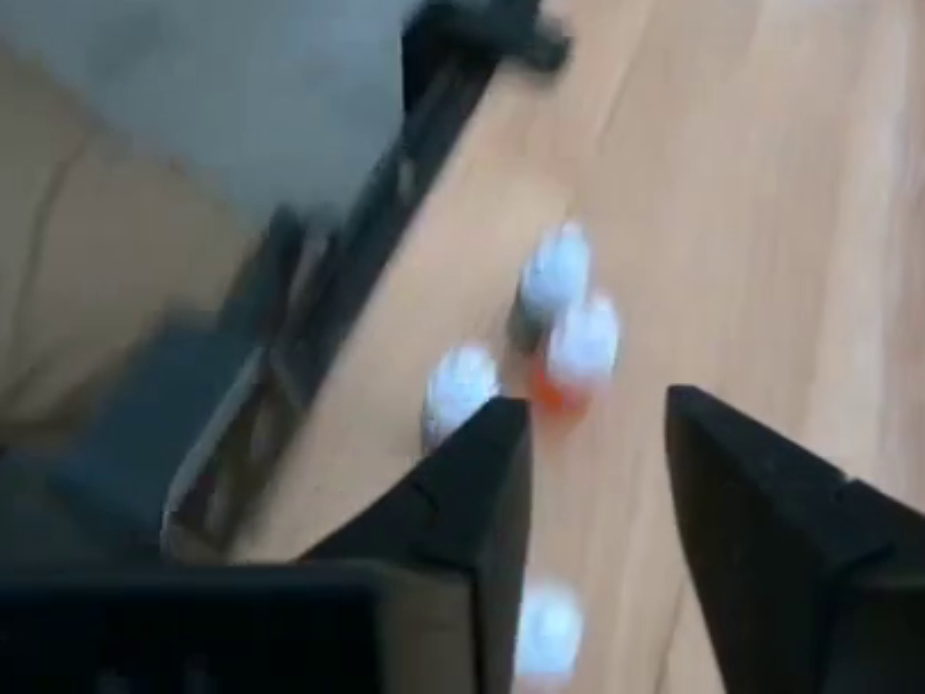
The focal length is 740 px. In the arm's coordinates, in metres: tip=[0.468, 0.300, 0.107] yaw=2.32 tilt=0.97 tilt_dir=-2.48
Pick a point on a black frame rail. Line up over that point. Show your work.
Black frame rail: at (368, 240)
Going straight down, the gripper lands at: (522, 576)
Gap right in the picture ≈ -0.051 m
Gap up in the picture ≈ 0.099 m
Picture right, in the arm's axes = (cos(yaw), sin(yaw)) = (cos(2.32), sin(2.32)) = (-0.681, 0.732)
Picture up, in the arm's axes = (-sin(yaw), cos(yaw)) = (-0.732, -0.681)
Move = gap right * picture right + gap up * picture up = -0.051 * (-0.681, 0.732) + 0.099 * (-0.732, -0.681) = (-0.038, -0.105) m
Target = tip + move = (0.468, 0.300) + (-0.038, -0.105) = (0.430, 0.195) m
Length of the move = sqrt((-0.038)^2 + (-0.105)^2) = 0.112 m
Already lined up (within 0.02 m)? 0.112 >= 0.02, so no
